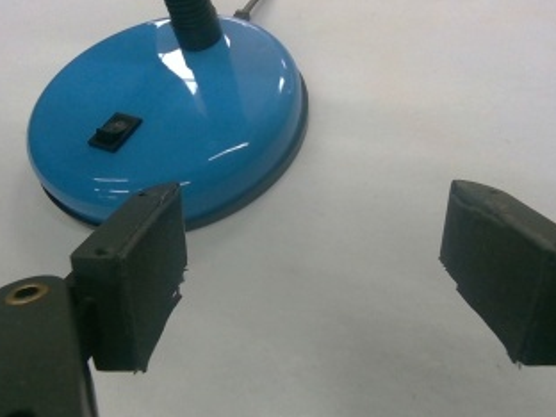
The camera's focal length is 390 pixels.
### depth from camera for the small black switch at pixel <116, 132>
Options: 2.7 cm | 5.0 cm | 9.3 cm | 17.3 cm
17.3 cm

### depth from camera for the surface at <494, 234>
Options: 1.7 cm | 3.7 cm | 8.1 cm | 17.5 cm
8.1 cm

### depth from camera for the surface at <412, 269>
Options: 68.9 cm | 41.2 cm | 24.6 cm | 14.7 cm
14.7 cm

### depth from camera for the surface at <350, 77>
Options: 46.7 cm | 21.6 cm | 101.1 cm | 218.8 cm
21.6 cm

### depth from camera for the surface at <546, 182>
Options: 35.4 cm | 16.2 cm
16.2 cm

### depth from camera for the surface at <309, 335>
Options: 13.8 cm | 6.6 cm
13.8 cm

### How far from the camera would you say the surface at <462, 257> is?
Options: 5.2 cm | 1.7 cm | 9.2 cm | 3.0 cm
9.2 cm

### Is the surface at <355, 130> out past 37 cm from the camera?
Options: No | Yes
No

